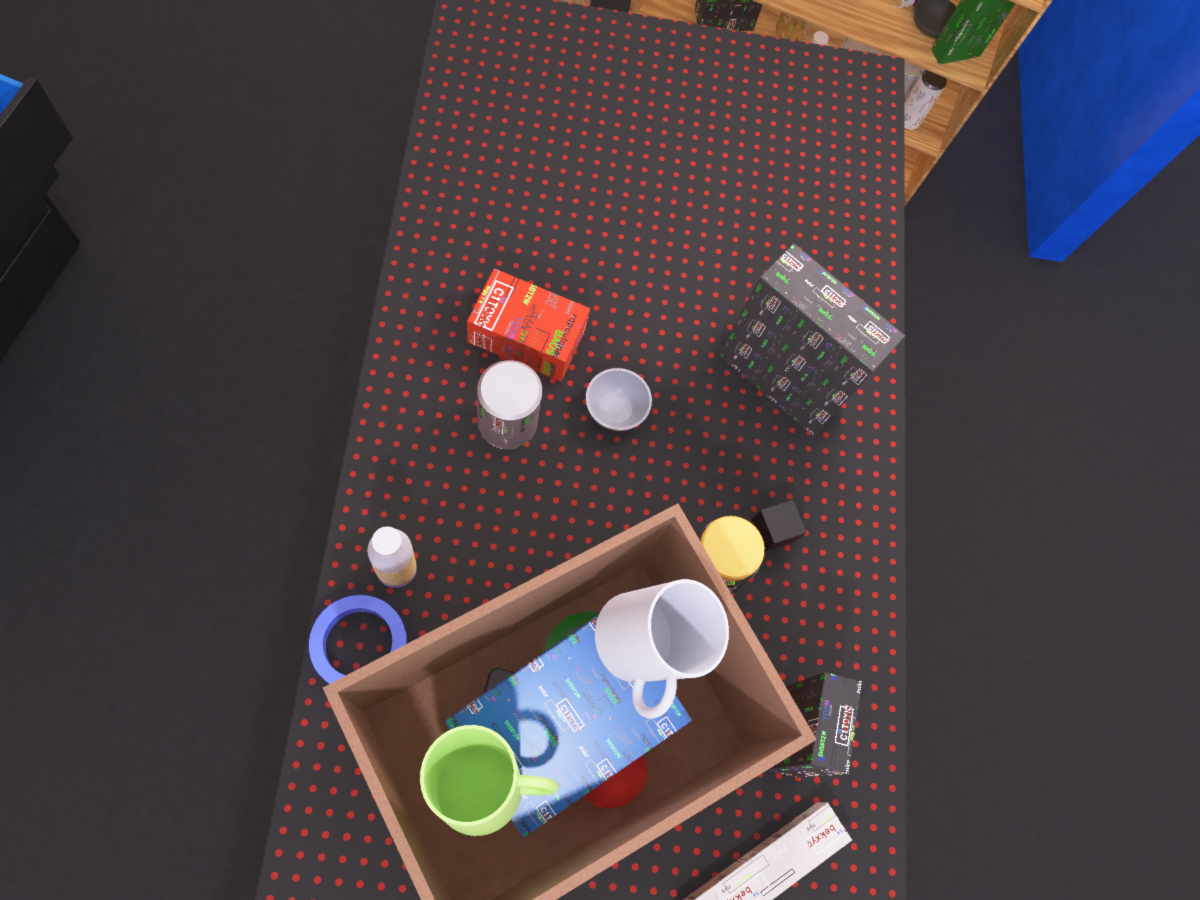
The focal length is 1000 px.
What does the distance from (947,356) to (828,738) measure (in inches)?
55.25

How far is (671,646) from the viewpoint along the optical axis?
1.019m

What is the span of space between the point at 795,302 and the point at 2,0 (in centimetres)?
207.1

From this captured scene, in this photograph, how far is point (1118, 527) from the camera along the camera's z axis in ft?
6.910

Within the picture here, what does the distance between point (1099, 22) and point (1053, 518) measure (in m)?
1.056

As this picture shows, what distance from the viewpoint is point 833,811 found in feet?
3.613

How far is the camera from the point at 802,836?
42.84 inches

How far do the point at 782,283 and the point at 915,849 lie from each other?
4.041 ft

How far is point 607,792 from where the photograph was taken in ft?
3.429

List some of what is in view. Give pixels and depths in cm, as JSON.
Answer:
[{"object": "box", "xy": [828, 725], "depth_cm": 99.8}, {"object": "cube", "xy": [779, 525], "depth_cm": 119.8}]

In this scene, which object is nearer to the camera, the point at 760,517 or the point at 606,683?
the point at 606,683

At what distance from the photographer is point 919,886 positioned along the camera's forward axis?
5.984ft

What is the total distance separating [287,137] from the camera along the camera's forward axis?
2.188 m

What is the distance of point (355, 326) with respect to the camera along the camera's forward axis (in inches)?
81.10

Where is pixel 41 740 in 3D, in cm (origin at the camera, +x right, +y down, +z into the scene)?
(-96.8, 50.4, 173.9)

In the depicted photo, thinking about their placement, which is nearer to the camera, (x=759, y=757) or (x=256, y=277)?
(x=759, y=757)

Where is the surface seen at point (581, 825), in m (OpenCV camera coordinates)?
(-0.020, 0.412, 1.100)
